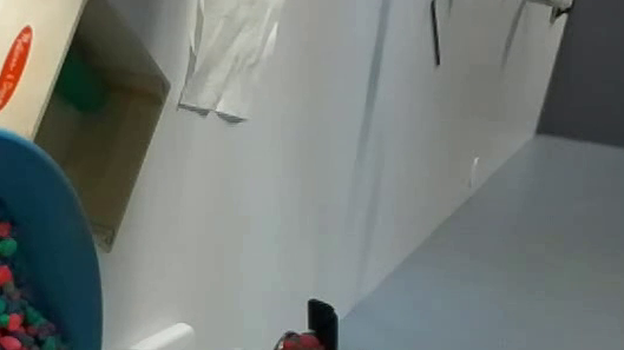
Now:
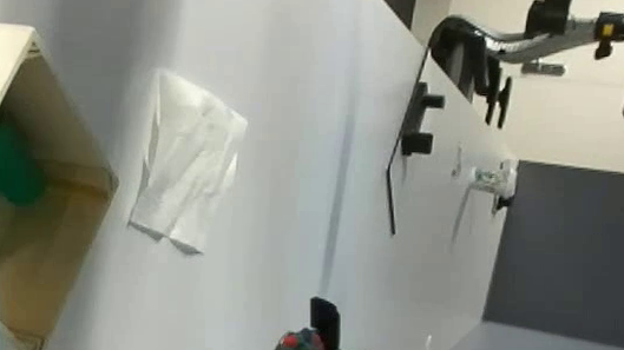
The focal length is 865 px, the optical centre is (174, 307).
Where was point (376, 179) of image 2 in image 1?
[421, 13]
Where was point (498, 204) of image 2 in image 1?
[556, 14]
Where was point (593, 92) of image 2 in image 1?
out of view
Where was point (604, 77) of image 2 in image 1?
out of view
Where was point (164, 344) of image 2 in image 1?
[214, 207]
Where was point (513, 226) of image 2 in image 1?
[573, 32]
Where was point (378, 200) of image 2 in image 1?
[422, 34]
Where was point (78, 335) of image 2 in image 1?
[139, 211]
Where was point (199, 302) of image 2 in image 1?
[245, 164]
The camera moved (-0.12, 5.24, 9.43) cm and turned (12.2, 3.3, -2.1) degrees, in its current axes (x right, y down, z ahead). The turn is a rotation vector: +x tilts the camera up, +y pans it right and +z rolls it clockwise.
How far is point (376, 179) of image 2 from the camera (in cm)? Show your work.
Match in image 1: (421, 13)
Lens distortion: small
Corrected for the turn = (421, 13) rotated by (-12.2, -3.3, 2.1) degrees = (365, 218)
Shift in y = 218 - 179 = 39 px
Pixels from centre = 218 - 307 = -89 px
Depth = (focal length * move down - pixels from centre * move ahead) / shift = (865 * 5.24 - (-89) * 9.43) / 39 = (4532.6 - (-839.27)) / 39 = 5371.87 / 39 = 137.7 cm
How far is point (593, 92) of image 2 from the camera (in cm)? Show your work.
Match in image 1: out of view, so can't triangulate
Depth ~ 475.9 cm
